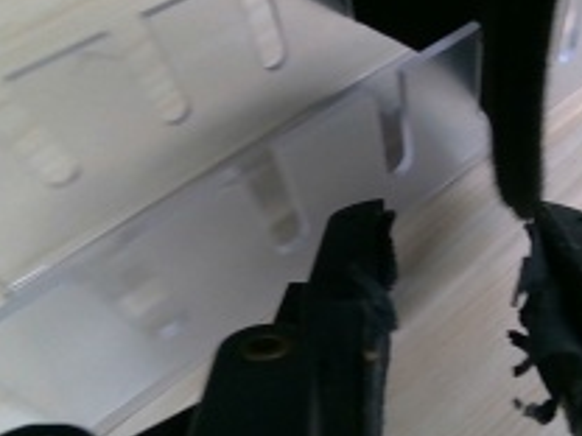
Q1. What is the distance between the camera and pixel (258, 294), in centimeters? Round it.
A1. 18 cm

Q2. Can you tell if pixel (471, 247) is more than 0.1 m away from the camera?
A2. yes

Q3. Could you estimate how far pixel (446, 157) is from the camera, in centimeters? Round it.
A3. 19 cm

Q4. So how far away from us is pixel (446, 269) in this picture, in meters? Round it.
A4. 0.19 m

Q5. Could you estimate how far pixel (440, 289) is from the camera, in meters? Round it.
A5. 0.19 m

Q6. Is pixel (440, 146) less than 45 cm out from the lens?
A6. yes

